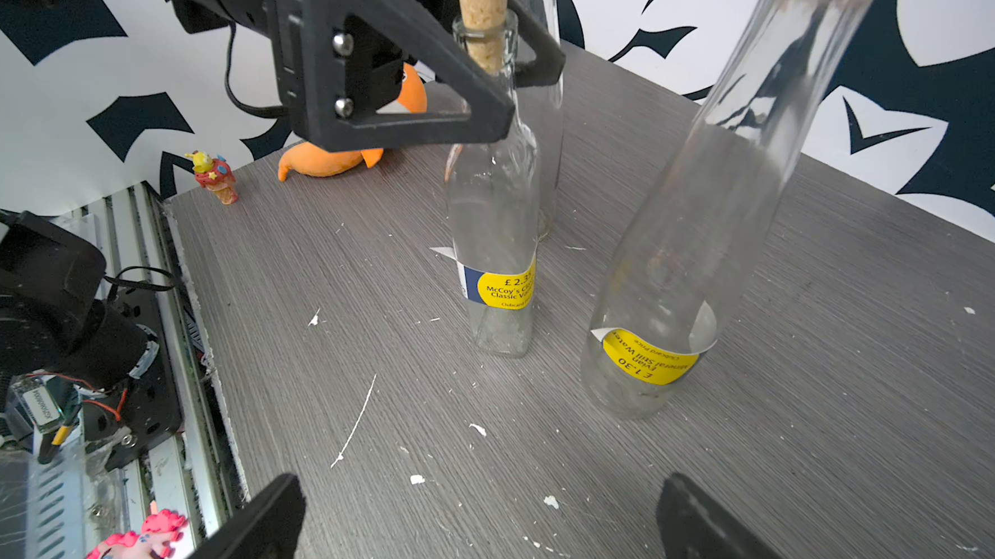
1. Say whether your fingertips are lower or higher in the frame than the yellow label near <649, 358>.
Lower
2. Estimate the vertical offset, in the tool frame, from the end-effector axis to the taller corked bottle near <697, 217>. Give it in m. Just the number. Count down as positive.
-0.036
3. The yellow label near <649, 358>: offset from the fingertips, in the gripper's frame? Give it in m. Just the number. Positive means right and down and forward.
(0.094, 0.051, 0.115)
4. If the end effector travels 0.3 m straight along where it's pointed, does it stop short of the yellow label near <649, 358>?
No
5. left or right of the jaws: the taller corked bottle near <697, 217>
right
